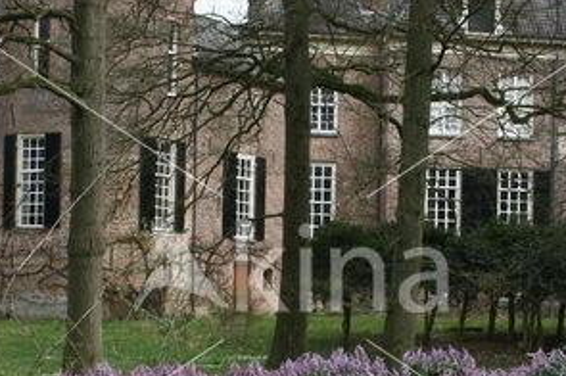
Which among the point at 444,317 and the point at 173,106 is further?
the point at 444,317

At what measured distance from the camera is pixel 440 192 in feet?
51.3

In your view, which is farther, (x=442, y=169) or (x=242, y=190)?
(x=242, y=190)

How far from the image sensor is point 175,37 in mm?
13690

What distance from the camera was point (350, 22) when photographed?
48.2 ft

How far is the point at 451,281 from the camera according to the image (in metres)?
13.2

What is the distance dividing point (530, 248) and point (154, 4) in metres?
5.58

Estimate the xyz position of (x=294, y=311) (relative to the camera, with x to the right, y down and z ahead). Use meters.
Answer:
(0.13, 1.40, 11.61)

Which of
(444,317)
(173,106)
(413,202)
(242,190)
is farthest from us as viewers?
(242,190)

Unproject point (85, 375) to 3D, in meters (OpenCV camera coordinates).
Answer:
(-1.19, 1.13, 6.17)

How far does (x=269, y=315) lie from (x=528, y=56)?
430 inches

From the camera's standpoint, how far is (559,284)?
1210 centimetres

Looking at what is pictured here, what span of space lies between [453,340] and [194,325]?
3706 mm

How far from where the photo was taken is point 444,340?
1454cm

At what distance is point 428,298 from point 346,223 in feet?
16.6

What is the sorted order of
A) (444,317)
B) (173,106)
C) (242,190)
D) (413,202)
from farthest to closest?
1. (242,190)
2. (444,317)
3. (173,106)
4. (413,202)

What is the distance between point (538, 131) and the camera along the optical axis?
1401 centimetres

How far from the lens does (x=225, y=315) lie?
15.8 metres

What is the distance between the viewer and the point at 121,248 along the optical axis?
24.0 meters

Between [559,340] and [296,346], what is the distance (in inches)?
129

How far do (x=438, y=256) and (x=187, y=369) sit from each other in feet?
22.2

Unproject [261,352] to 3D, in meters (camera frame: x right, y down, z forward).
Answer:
(-0.33, 2.53, 15.79)

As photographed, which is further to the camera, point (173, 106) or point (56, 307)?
point (56, 307)
